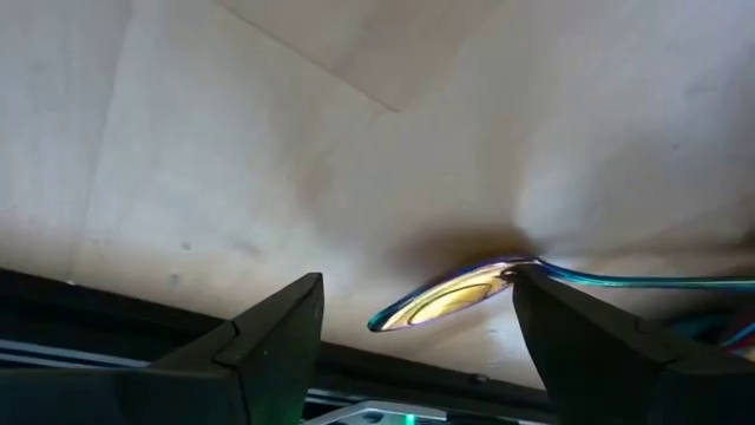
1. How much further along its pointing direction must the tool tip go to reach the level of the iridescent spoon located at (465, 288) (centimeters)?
0.8
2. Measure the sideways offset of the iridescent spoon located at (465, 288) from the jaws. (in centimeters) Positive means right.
1.6
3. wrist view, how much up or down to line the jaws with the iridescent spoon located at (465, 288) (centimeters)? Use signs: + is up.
-0.6
